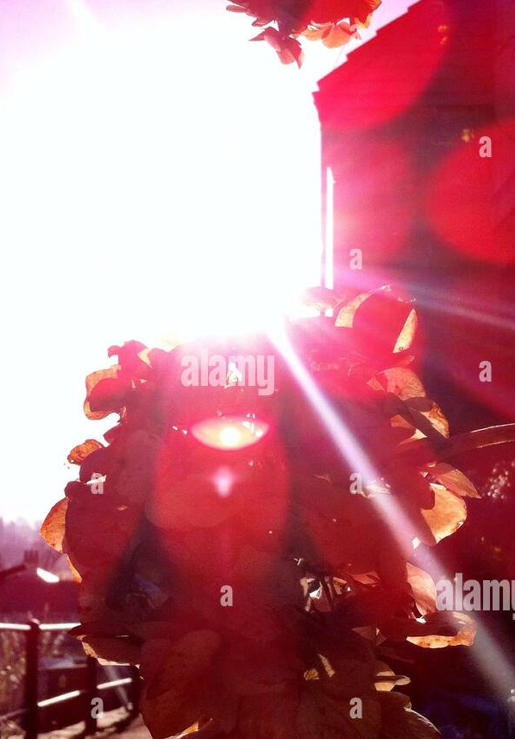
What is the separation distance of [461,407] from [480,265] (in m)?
1.85

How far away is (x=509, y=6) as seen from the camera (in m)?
10.3

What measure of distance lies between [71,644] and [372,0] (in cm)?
1719

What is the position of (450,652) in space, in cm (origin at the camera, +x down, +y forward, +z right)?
(119, 368, 81)

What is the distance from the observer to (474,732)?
289 cm

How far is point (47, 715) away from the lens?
986 centimetres

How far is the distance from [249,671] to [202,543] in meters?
0.11

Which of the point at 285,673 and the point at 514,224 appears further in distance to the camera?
the point at 514,224

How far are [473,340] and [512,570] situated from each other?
7173 mm

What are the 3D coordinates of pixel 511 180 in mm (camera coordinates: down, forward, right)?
(-1790, 8608, 2416)

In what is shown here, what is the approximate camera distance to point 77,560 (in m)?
0.79

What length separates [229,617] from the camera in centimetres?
74

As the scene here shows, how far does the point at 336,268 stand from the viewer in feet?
49.5

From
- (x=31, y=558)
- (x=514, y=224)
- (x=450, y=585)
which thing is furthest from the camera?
(x=514, y=224)

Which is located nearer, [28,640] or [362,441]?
[362,441]

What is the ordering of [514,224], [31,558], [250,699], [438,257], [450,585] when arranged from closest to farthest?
1. [250,699]
2. [450,585]
3. [31,558]
4. [514,224]
5. [438,257]

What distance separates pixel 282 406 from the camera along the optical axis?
81 centimetres

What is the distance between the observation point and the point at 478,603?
356 centimetres

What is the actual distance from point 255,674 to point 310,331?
13.0 inches

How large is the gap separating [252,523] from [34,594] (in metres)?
38.7

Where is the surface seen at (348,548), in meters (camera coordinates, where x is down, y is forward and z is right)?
(0.16, 0.76, 0.08)

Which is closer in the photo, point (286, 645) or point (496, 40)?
point (286, 645)

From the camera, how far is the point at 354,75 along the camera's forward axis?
14794 mm
